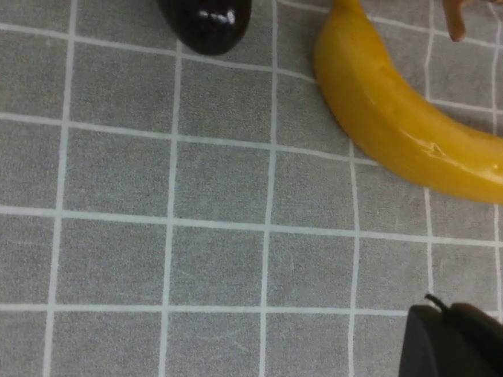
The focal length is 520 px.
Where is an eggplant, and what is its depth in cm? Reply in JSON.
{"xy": [206, 20], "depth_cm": 22.4}
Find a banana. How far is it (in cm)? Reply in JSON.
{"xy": [419, 138], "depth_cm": 25.8}
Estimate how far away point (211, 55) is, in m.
0.243
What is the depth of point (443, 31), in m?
0.325
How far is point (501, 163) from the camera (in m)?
0.273
